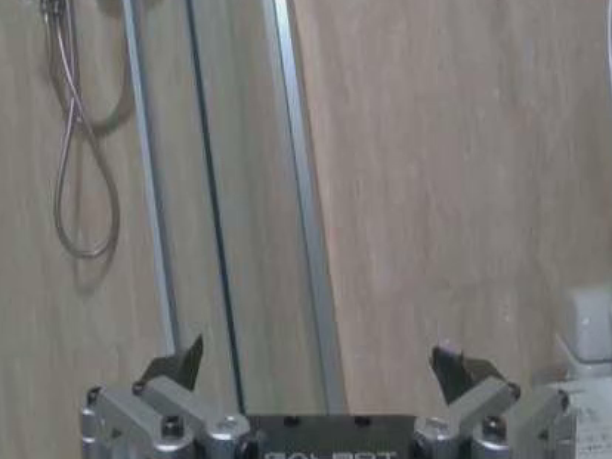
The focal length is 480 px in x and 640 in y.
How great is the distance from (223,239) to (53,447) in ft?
2.548

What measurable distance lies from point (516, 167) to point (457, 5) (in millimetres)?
237

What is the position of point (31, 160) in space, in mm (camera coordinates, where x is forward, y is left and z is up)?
(1027, 592, 113)

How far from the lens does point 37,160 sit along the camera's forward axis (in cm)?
102.3

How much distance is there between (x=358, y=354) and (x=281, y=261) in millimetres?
196

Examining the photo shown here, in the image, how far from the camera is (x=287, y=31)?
0.869 meters

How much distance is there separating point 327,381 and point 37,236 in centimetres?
66.8

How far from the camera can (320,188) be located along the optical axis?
0.894 m

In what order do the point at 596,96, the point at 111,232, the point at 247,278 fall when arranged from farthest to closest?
the point at 111,232, the point at 596,96, the point at 247,278

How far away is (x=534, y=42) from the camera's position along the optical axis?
0.808m

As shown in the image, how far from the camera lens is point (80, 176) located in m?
0.996

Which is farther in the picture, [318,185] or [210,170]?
[318,185]

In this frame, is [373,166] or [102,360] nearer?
[373,166]

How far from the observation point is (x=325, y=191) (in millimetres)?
890

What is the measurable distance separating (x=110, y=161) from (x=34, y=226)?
220mm

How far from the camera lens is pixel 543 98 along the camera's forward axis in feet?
2.644

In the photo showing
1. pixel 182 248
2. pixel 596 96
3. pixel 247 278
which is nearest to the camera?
pixel 182 248

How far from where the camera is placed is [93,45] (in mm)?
968

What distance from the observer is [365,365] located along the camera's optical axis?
85.9cm

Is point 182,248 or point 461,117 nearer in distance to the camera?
point 182,248

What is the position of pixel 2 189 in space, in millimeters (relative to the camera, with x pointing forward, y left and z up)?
(1051, 670, 66)

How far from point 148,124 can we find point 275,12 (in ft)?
1.656

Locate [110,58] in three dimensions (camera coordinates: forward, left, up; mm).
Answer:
(961, 396, 260)
